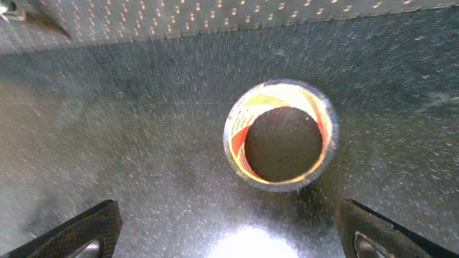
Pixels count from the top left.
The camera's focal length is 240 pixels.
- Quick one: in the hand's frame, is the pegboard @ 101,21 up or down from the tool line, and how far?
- 2.2 inches up
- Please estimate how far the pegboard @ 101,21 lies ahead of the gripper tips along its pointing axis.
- 10.5 inches
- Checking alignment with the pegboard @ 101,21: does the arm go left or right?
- left
